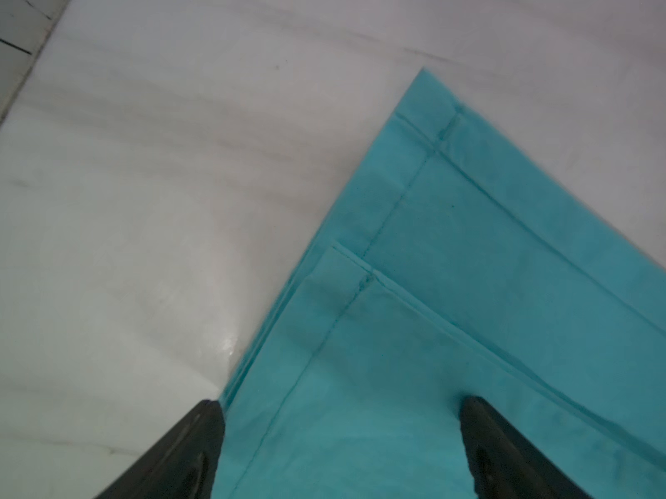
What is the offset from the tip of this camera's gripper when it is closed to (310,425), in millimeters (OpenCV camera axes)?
(-7, 12, 10)

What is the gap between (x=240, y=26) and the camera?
3.33 inches

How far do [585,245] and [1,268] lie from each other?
0.201 meters

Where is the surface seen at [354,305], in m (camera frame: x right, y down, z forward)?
(0.008, 0.019, 0.099)

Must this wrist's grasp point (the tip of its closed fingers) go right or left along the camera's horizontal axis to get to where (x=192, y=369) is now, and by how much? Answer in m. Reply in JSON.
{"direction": "left", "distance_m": 0.051}

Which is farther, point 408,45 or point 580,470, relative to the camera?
point 580,470

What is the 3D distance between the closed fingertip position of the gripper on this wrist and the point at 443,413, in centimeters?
4.5

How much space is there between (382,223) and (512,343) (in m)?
0.063

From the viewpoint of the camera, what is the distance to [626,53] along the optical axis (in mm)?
87

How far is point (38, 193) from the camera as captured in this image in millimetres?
92

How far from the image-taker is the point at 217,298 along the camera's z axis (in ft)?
0.326

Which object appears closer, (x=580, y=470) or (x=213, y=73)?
(x=213, y=73)

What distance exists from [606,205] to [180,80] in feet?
0.466

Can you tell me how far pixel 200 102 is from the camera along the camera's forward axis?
0.288 feet

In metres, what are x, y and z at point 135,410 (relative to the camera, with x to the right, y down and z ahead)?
(-0.076, 0.058, 0.106)

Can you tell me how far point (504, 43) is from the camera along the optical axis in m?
0.086

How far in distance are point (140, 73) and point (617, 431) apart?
0.204 metres

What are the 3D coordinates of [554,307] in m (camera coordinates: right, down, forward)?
(0.078, 0.019, 0.100)

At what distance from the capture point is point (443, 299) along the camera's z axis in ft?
0.325

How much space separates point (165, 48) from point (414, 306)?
0.367ft

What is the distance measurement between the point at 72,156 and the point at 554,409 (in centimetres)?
18.8

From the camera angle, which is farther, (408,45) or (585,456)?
(585,456)

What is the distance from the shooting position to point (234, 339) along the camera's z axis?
4.03 inches

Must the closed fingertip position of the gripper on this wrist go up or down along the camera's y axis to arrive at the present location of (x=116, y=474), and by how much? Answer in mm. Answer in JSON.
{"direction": "down", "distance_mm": 35}

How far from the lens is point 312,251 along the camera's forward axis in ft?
0.316
